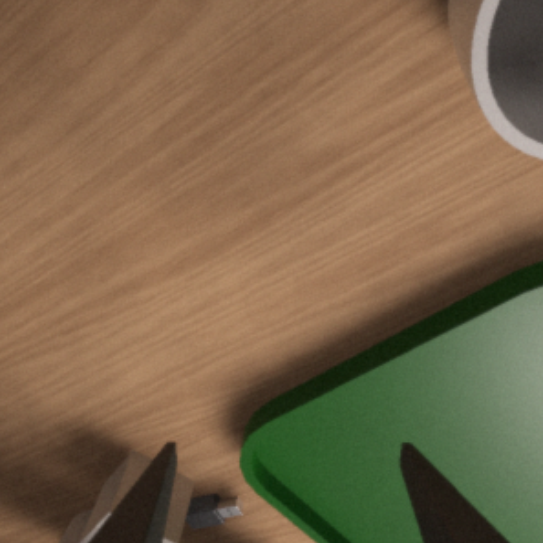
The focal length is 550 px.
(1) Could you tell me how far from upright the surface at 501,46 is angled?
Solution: Roughly 90 deg
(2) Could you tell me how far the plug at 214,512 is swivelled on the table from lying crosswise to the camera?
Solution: Roughly 25 deg
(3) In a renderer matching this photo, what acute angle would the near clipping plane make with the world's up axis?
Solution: Roughly 59 deg
